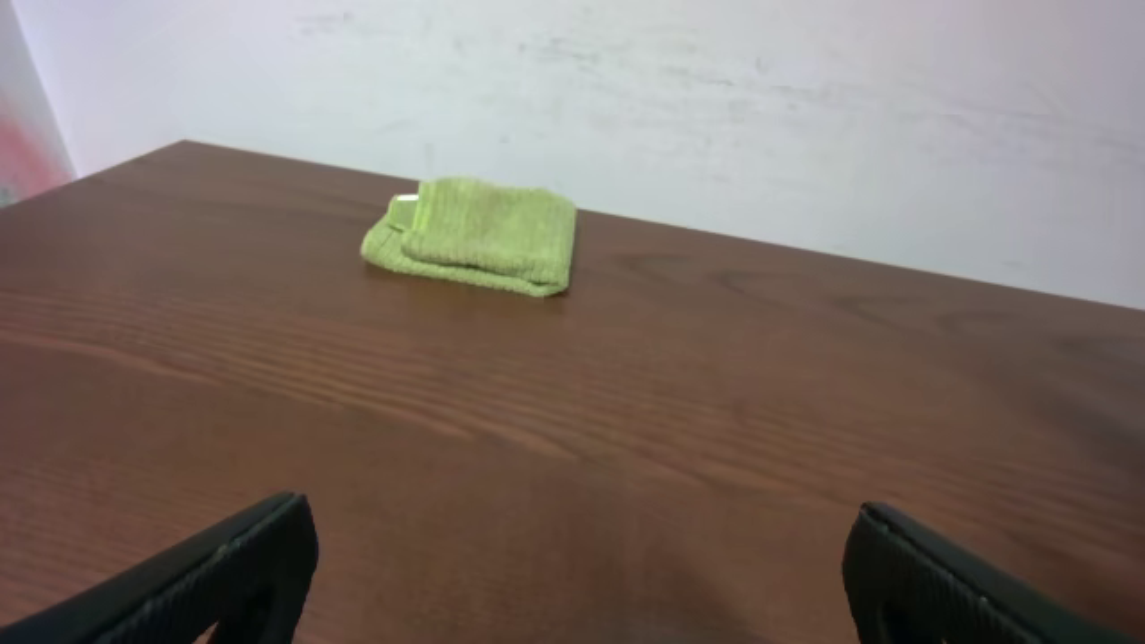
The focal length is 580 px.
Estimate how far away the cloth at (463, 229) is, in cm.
48.8
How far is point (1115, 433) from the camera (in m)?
0.405
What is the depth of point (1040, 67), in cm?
51.1
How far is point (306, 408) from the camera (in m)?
0.335
